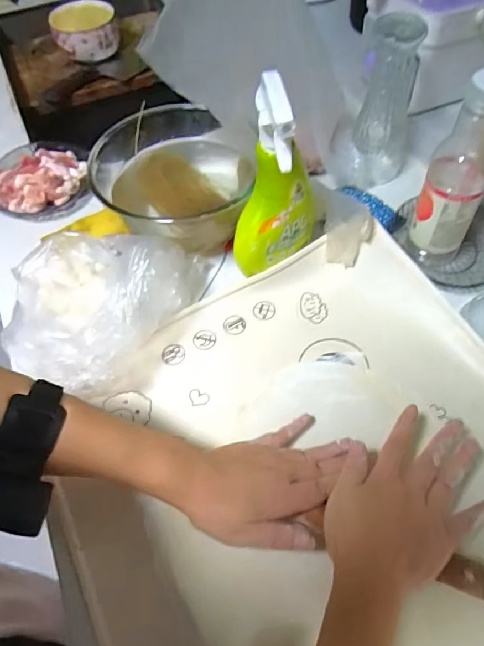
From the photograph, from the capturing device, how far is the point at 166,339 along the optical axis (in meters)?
0.491

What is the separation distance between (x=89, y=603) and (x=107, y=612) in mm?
17

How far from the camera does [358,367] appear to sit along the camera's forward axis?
449mm

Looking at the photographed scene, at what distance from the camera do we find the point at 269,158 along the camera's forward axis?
0.426 m

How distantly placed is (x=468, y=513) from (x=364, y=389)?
0.150 m

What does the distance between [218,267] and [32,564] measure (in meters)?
0.484

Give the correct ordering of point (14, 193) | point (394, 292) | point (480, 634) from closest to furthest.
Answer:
point (480, 634) < point (394, 292) < point (14, 193)

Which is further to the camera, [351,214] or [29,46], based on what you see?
[29,46]

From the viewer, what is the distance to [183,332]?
494 mm

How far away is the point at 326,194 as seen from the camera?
0.518 m

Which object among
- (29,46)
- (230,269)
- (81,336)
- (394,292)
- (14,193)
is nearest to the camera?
(81,336)

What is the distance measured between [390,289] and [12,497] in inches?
16.11

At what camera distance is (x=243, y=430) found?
423 millimetres

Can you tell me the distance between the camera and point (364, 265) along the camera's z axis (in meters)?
0.516

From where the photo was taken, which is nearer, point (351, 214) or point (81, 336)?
point (81, 336)

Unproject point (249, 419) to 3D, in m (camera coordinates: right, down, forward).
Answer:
(0.009, 0.098, 0.427)

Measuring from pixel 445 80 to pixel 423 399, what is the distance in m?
0.458

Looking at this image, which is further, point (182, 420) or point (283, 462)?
point (182, 420)

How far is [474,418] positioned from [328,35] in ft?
2.591

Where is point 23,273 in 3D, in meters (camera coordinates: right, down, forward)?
(-0.226, -0.049, 0.476)

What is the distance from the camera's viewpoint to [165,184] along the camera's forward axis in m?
0.560

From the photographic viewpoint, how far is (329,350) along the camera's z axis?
18.33 inches

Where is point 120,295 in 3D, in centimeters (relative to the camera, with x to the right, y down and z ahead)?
(-11.6, -2.4, 43.1)
